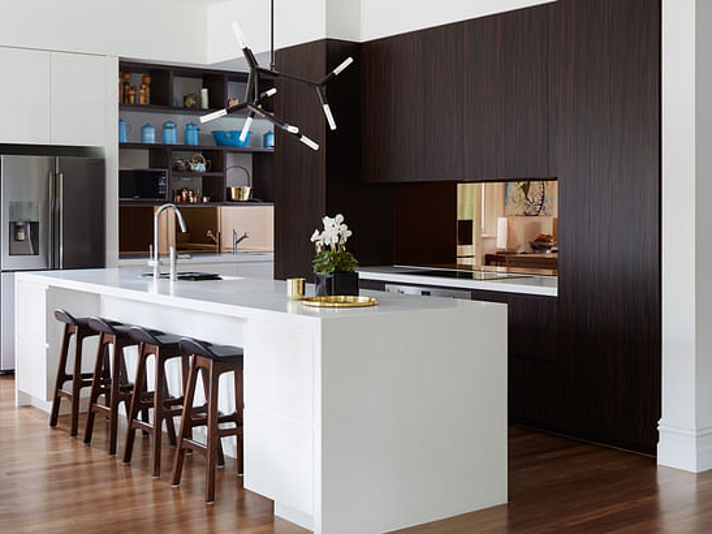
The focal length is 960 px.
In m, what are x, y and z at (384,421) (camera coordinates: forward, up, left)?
(3.80, -0.61, -0.11)

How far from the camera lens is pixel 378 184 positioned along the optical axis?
7.08 meters

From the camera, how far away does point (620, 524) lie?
12.8ft

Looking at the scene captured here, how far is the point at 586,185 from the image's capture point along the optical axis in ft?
17.0

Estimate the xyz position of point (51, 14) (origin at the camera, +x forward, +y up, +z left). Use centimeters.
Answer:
(747, 196, 237)

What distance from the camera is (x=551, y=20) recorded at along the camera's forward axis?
5.54 meters

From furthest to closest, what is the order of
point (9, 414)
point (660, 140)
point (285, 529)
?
point (9, 414) → point (660, 140) → point (285, 529)

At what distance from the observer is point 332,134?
22.5ft

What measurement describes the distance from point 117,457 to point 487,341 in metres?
2.08

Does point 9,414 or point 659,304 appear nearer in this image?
point 659,304

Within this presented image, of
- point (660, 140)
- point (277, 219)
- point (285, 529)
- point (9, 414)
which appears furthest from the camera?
point (277, 219)

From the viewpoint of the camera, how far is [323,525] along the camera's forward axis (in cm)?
362

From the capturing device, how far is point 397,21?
21.8 feet

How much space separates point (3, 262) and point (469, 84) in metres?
3.74

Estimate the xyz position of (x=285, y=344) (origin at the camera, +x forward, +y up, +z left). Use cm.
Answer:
(381, -31, 28)

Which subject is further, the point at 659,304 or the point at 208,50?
the point at 208,50

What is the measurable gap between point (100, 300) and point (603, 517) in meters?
3.53

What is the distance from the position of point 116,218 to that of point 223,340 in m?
3.25

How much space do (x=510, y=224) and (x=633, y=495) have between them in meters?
3.55

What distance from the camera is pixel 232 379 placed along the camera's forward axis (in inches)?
193

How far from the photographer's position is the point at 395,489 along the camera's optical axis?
3.84 metres

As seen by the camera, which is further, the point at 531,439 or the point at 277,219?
the point at 277,219

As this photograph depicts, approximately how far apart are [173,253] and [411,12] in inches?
96.5
